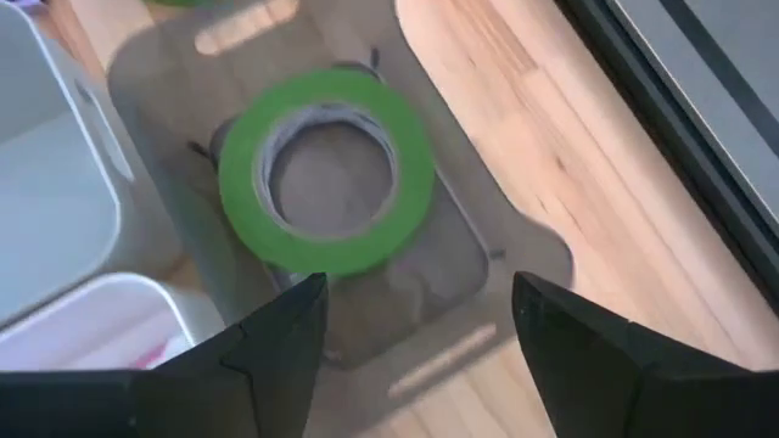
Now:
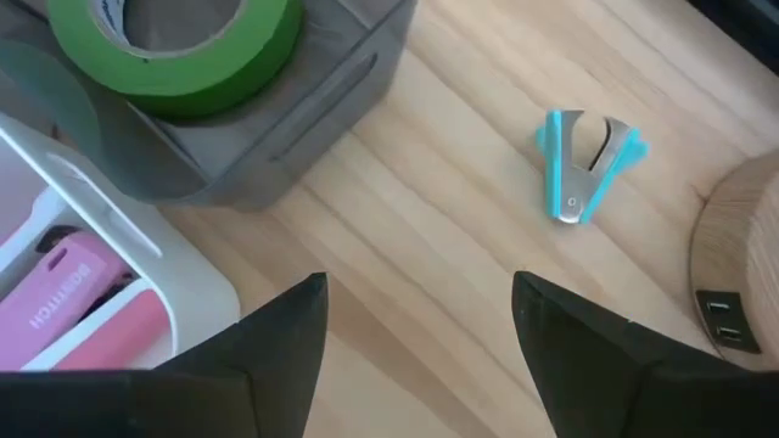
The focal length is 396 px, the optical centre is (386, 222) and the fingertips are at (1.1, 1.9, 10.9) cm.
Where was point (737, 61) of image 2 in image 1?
out of view
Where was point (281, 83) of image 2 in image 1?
[386, 265]
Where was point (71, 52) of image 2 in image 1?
[226, 208]
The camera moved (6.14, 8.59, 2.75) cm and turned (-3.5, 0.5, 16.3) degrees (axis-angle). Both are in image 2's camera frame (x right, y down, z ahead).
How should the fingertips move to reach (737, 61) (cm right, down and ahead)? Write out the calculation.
Match in image 1: out of view, so can't triangulate
Depth by eye ~ 22.2 cm
Right of the camera ~ 19.9 cm
Down from the camera ~ -9.1 cm
Offset = (right, down, depth) - fingertips = (19.9, -9.1, 22.2) - (1.1, 1.9, 10.9) = (18.8, -11.0, 11.3) cm
Between the fingers? no
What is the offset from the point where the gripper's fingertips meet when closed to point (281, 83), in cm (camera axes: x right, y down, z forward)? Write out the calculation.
Match in image 1: (386, 265)
Lens distortion: small
With the camera's turn undone = (386, 265) rotated by (3.5, -0.5, -16.3) degrees = (391, 240)
Disparity in y = 240 - 83 = 157 px
Pixels from centre = 240 - 222 = 18 px
Depth = (focal length * move down - pixels from centre * move ahead) / disparity = (396 * 8.59 - 18 * 2.75) / 157 = (3401.64 - 49.5) / 157 = 3352.14 / 157 = 21.4 cm
Right of the camera = (x - centre x) * depth / focal length = (281 - 386) * 21.4 / 396 = -5.7 cm
Down from the camera = (y - centre y) * depth / focal length = (83 - 222) * 21.4 / 396 = -7.5 cm
Offset = (right, down, depth) - fingertips = (-5.7, -7.5, 21.4) - (1.1, 1.9, 10.9) = (-6.8, -9.4, 10.5) cm
Between the fingers? no
